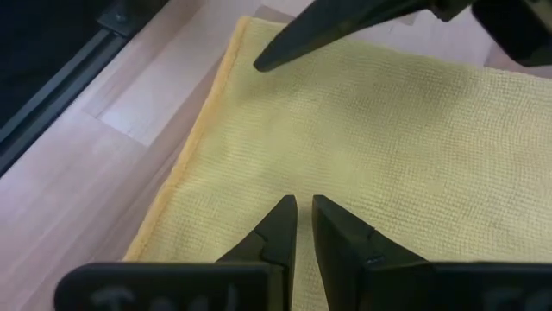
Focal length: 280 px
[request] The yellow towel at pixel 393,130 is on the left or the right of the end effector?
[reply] Right
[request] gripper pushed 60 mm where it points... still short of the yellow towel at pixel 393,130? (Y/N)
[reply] N
